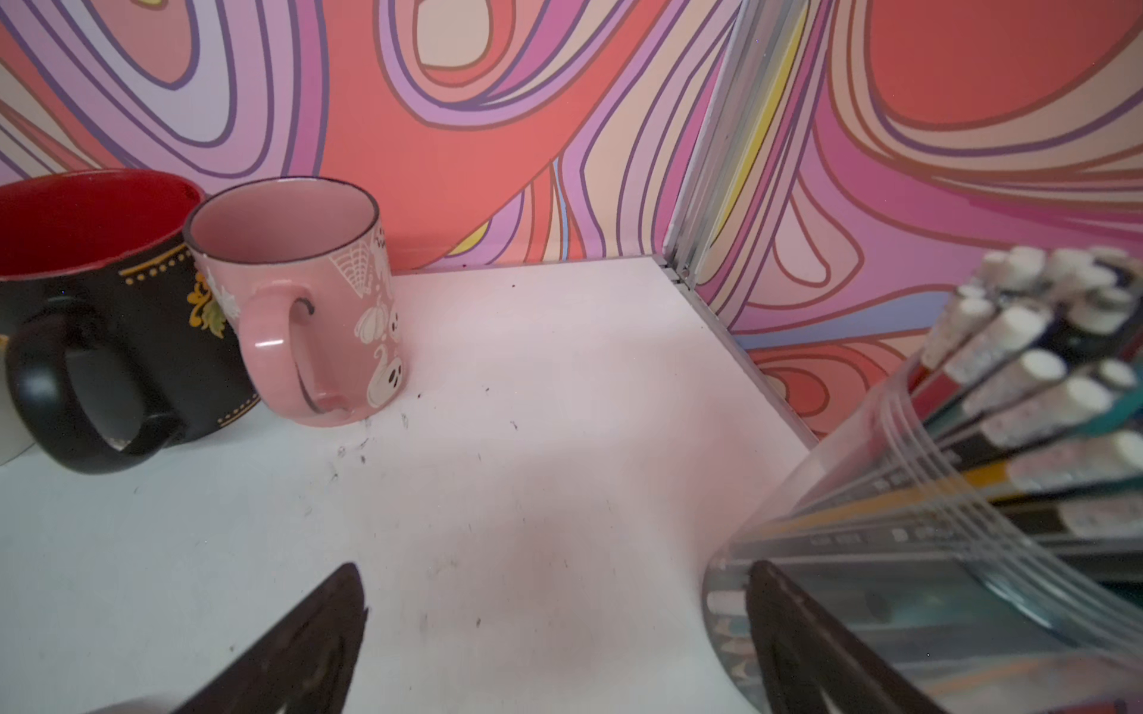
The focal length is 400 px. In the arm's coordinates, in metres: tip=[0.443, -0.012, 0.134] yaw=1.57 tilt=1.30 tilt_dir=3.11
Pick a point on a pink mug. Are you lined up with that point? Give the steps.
Pink mug: pixel (283, 239)
Going straight down, the gripper lands at: (518, 695)
Gap right in the image: about -0.152 m
Gap up in the image: about 0.185 m
Image right, in the arm's axes = (cos(yaw), sin(yaw)) = (cos(1.57), sin(1.57)) = (0.001, 1.000)
Image up, in the arm's axes = (-sin(yaw), cos(yaw)) = (-1.000, 0.001)
Move = gap right * image right + gap up * image up = -0.152 * (0.001, 1.000) + 0.185 * (-1.000, 0.001) = (-0.185, -0.152) m
Goal = tip + move = (0.443, -0.012) + (-0.185, -0.152) = (0.258, -0.164) m
Distance to move = sqrt((-0.185)^2 + (-0.152)^2) = 0.239 m
Lined up (within 0.02 m)? 0.239 >= 0.02, so no
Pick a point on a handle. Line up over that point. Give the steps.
Handle: pixel (264, 328)
Going straight down, the gripper lands at: (518, 695)
Gap right in the image: about -0.114 m
Gap up in the image: about 0.094 m
Image right, in the arm's axes = (cos(yaw), sin(yaw)) = (cos(1.57), sin(1.57)) = (0.001, 1.000)
Image up, in the arm's axes = (-sin(yaw), cos(yaw)) = (-1.000, 0.001)
Move = gap right * image right + gap up * image up = -0.114 * (0.001, 1.000) + 0.094 * (-1.000, 0.001) = (-0.094, -0.114) m
Goal = tip + move = (0.443, -0.012) + (-0.094, -0.114) = (0.349, -0.126) m
Distance to move = sqrt((-0.094)^2 + (-0.114)^2) = 0.148 m
Lined up already (within 0.02 m)? 0.148 >= 0.02, so no
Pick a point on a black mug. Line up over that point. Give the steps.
Black mug: pixel (125, 370)
Going straight down, the gripper lands at: (518, 695)
Gap right in the image: about -0.201 m
Gap up in the image: about 0.107 m
Image right, in the arm's axes = (cos(yaw), sin(yaw)) = (cos(1.57), sin(1.57)) = (0.001, 1.000)
Image up, in the arm's axes = (-sin(yaw), cos(yaw)) = (-1.000, 0.001)
Move = gap right * image right + gap up * image up = -0.201 * (0.001, 1.000) + 0.107 * (-1.000, 0.001) = (-0.107, -0.201) m
Goal = tip + move = (0.443, -0.012) + (-0.107, -0.201) = (0.336, -0.213) m
Distance to move = sqrt((-0.107)^2 + (-0.201)^2) = 0.228 m
Lined up already (within 0.02 m)? 0.228 >= 0.02, so no
